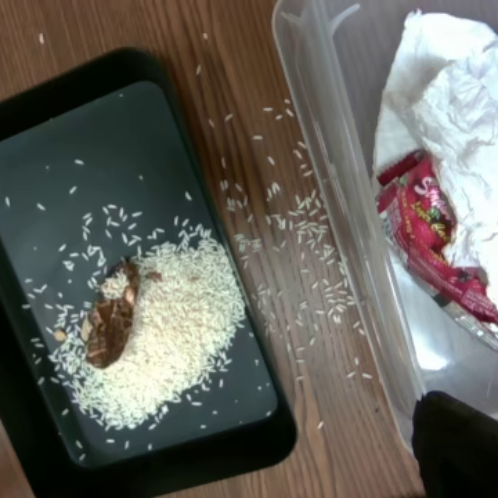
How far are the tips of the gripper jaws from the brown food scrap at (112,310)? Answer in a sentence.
The gap from the gripper tips to the brown food scrap at (112,310) is around 20.9 cm.
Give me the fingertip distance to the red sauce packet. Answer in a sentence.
Distance from the claw tips to the red sauce packet is estimated at 21.8 cm.
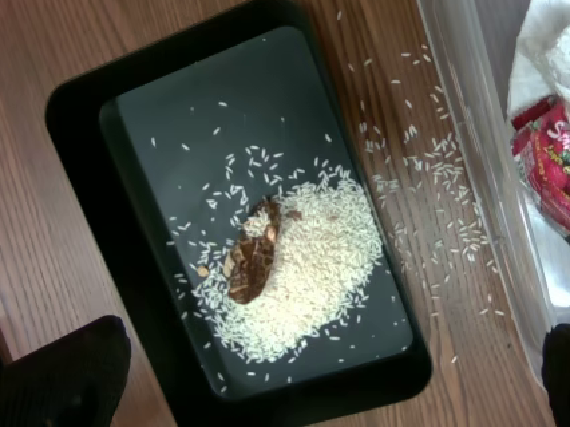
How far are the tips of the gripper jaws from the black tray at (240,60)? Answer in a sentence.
The gap from the gripper tips to the black tray is around 24.3 cm.
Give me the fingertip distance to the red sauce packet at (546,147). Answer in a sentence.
Distance from the claw tips to the red sauce packet at (546,147) is estimated at 21.6 cm.
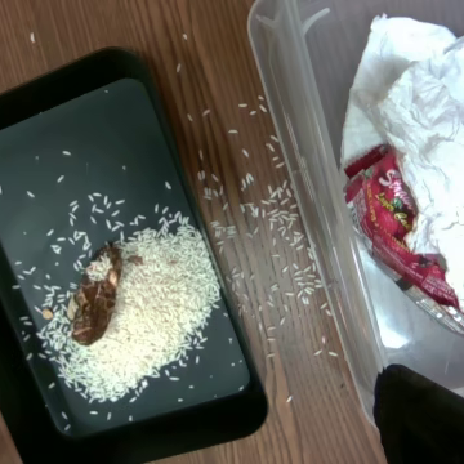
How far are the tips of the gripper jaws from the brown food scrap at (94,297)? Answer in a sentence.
The gap from the gripper tips to the brown food scrap at (94,297) is around 20.8 cm.
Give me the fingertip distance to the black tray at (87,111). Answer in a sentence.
Distance from the claw tips to the black tray is estimated at 24.3 cm.
